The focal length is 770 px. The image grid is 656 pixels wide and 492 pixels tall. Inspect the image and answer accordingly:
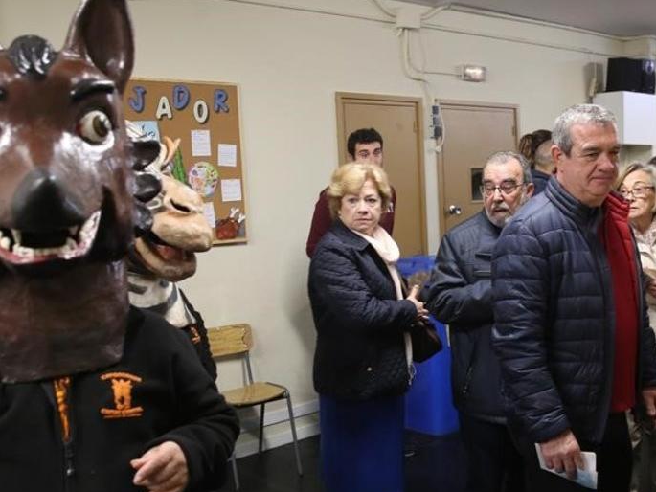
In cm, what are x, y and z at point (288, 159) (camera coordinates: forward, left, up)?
(437, 22, 49)

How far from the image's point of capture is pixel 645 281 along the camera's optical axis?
104 inches

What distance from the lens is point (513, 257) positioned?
1.85 m

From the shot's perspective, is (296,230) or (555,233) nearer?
(555,233)

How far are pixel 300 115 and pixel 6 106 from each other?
11.3ft

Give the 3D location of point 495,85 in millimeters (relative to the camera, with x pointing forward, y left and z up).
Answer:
(5558, -1236, 1183)

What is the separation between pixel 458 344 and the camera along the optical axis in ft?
7.95

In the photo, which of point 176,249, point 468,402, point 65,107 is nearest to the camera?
point 65,107

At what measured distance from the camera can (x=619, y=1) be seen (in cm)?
532

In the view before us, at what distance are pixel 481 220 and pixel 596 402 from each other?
0.83m

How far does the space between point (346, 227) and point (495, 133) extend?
10.7ft

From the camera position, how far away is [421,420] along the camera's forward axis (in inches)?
168

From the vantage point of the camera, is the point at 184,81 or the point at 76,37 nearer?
the point at 76,37

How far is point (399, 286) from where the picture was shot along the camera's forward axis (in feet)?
8.76

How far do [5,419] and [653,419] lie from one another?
1.73m

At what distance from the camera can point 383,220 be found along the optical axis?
3.62 metres

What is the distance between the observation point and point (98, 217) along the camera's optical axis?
106 centimetres

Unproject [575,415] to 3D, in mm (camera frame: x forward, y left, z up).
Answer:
(1821, -602, -415)

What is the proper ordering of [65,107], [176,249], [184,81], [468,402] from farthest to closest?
[184,81], [468,402], [176,249], [65,107]

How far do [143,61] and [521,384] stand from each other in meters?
2.72

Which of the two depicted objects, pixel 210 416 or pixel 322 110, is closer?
pixel 210 416

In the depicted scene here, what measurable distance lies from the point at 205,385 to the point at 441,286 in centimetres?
132

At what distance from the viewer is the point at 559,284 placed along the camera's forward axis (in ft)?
6.01
